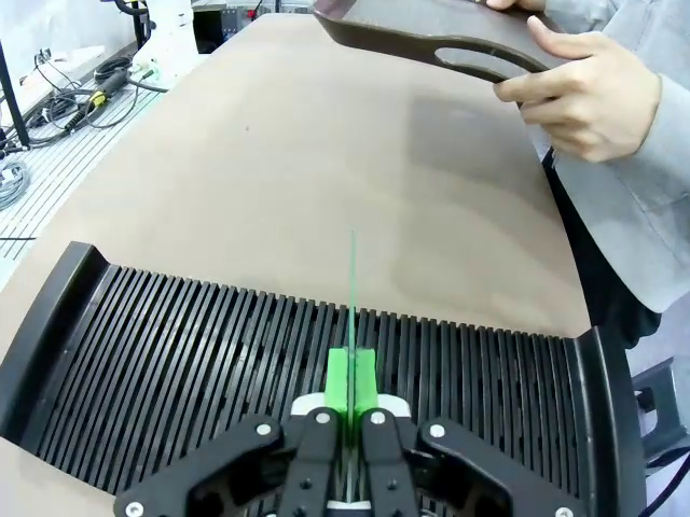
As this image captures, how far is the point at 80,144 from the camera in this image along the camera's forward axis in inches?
26.96

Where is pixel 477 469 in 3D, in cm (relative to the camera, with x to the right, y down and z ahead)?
(3.3, 5.0, 8.4)

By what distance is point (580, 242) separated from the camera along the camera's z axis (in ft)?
1.43

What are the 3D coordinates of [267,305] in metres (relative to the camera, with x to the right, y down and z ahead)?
(-0.059, 0.029, 0.292)

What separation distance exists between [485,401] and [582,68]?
244 mm

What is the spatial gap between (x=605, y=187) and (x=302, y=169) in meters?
0.36

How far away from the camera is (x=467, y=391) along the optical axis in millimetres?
258

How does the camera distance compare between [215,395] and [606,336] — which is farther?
[606,336]

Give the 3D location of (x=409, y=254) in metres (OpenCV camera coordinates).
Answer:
(0.061, -0.012, 0.364)

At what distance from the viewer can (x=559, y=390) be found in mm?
260

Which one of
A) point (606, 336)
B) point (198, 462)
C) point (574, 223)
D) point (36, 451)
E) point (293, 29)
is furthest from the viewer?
point (293, 29)

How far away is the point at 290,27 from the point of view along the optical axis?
0.79 metres

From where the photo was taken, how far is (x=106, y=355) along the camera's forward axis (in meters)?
0.25

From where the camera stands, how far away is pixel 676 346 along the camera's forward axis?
129.6 cm

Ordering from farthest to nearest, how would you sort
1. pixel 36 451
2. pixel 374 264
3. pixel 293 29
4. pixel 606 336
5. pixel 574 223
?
pixel 293 29 → pixel 574 223 → pixel 374 264 → pixel 606 336 → pixel 36 451

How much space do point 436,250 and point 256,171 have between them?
0.22 metres

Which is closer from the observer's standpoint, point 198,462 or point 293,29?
point 198,462

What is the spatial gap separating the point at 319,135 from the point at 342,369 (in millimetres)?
413

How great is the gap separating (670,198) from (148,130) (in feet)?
2.14

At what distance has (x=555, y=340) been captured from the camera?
0.29 meters

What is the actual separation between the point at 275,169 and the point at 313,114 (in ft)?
0.46

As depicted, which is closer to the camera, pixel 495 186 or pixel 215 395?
pixel 215 395

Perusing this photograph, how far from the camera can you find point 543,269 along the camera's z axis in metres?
0.37
